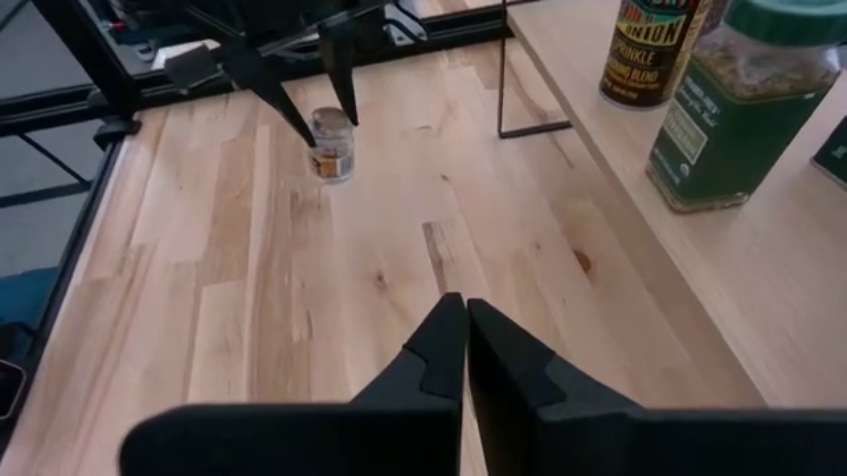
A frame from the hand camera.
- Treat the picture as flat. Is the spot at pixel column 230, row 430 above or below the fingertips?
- below
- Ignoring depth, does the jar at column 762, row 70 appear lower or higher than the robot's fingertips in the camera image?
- higher
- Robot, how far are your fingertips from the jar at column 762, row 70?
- 16.4 cm
